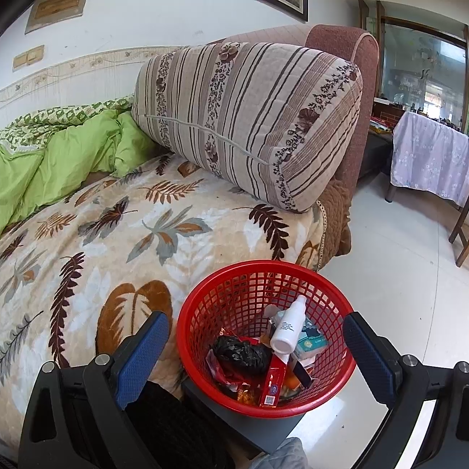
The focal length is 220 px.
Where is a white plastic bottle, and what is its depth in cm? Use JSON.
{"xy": [283, 342], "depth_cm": 23.4}
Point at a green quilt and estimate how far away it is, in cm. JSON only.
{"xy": [96, 140], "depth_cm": 56.0}
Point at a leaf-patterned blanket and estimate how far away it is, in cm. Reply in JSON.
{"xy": [74, 279], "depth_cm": 26.4}
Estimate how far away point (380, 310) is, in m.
0.77
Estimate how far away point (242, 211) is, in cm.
43.0
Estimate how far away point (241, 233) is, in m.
0.38
